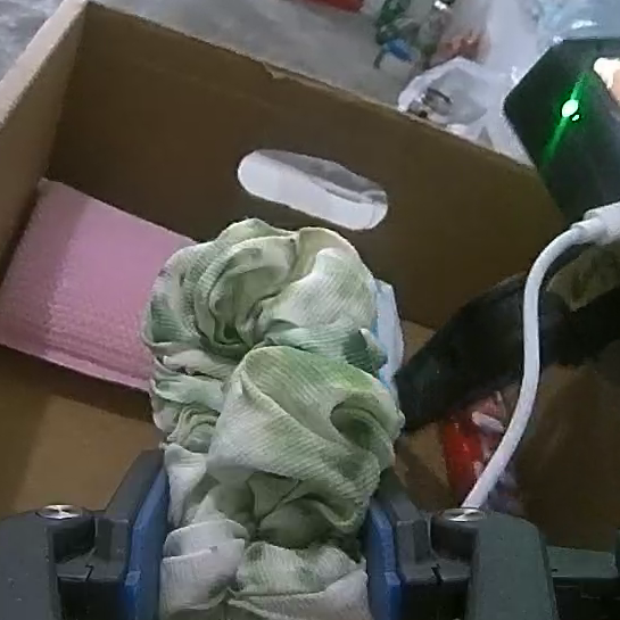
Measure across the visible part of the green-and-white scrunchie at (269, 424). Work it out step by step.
Physical size ≈ 3.3 cm
Edges: (164, 455), (379, 489)
Apparent size = sqrt((379 - 164)^2 + (489 - 455)^2) = 218 px
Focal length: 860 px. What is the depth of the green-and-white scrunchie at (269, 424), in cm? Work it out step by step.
Depth = focal length * physical size / apparent size = 860 * 3.3 / 218 = 13.0 cm
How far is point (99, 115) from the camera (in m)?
0.400
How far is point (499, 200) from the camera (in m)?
0.422
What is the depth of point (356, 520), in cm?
11.7
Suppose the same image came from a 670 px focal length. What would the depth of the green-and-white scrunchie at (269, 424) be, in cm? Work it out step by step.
Depth = focal length * physical size / apparent size = 670 * 3.3 / 218 = 10.1 cm
